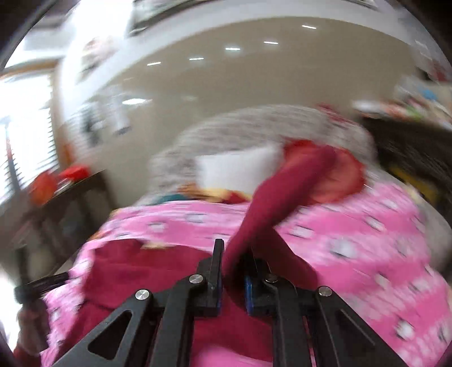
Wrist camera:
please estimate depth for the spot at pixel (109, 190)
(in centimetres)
164.7 centimetres.
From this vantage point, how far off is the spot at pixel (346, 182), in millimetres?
579 millimetres.
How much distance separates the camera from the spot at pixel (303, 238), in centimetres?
32.6 centimetres.
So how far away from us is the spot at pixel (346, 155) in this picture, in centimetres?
63.7 centimetres.
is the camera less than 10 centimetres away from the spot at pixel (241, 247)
Yes.
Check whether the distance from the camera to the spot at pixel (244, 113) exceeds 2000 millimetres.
No.
